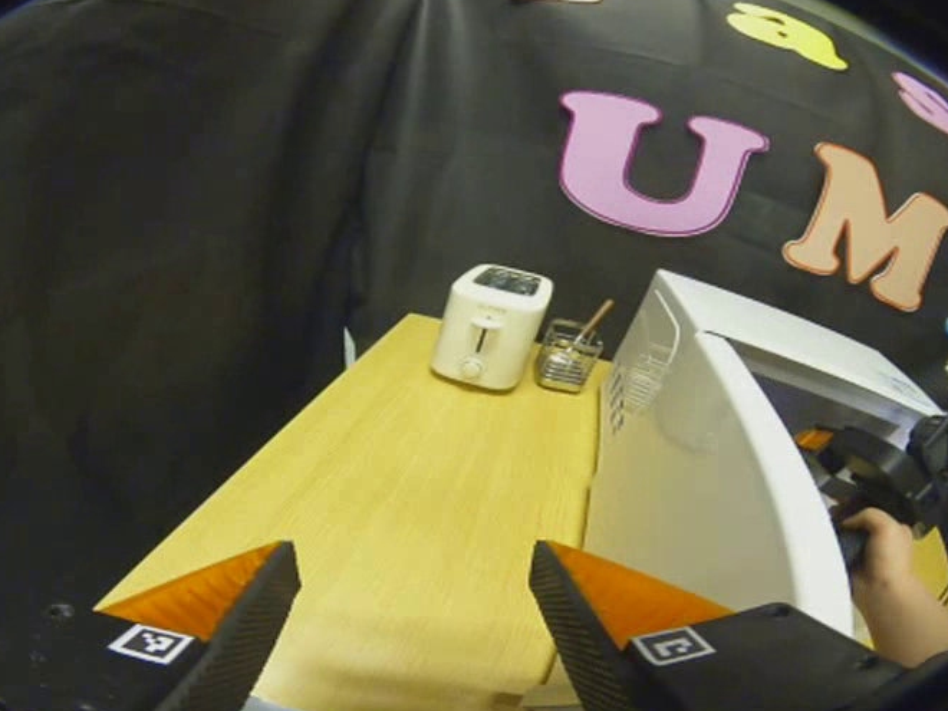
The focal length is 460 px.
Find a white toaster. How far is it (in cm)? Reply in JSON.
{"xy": [491, 325], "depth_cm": 59.0}
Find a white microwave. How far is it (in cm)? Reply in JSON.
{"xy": [648, 388], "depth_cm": 45.4}
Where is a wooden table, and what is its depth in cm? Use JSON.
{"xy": [391, 489], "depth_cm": 46.2}
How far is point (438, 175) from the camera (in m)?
0.715
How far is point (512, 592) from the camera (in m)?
0.359
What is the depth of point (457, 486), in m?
0.480
